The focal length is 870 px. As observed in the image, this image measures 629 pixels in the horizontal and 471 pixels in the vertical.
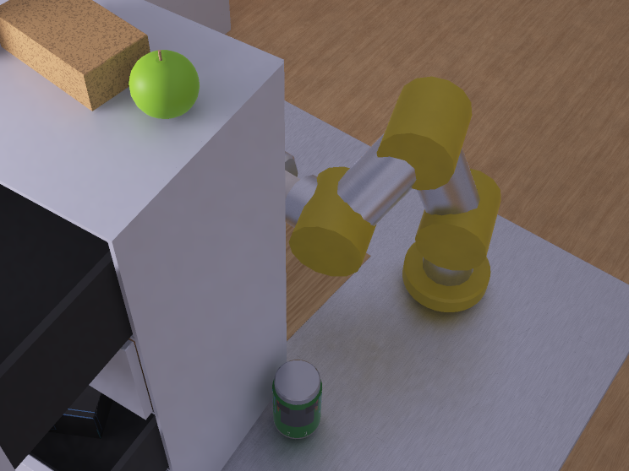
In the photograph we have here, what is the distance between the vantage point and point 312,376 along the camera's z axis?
117.3 cm

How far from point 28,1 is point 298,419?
0.656m

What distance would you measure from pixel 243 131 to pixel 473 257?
1.847 ft

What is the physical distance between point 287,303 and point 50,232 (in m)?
0.566

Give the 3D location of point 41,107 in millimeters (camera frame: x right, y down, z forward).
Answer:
(-244, -114, 775)

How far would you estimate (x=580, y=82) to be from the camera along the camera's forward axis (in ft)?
9.240

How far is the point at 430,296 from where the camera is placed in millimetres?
1360

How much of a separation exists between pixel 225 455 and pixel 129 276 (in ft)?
1.762

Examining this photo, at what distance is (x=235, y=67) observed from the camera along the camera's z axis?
814mm

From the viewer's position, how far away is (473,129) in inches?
105.26

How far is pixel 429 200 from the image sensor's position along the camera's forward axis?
1.235 metres

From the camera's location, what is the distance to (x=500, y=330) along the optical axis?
1.364 meters

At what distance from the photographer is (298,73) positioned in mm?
2816

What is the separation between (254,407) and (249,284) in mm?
292

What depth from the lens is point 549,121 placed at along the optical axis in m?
2.703

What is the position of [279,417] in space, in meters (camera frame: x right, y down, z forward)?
(-0.049, 0.252, 1.206)

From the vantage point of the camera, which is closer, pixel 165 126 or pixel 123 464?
pixel 165 126

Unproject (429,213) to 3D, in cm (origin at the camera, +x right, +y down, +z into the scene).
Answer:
(16.7, -3.2, 126.2)

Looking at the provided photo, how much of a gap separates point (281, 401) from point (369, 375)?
19.1 centimetres
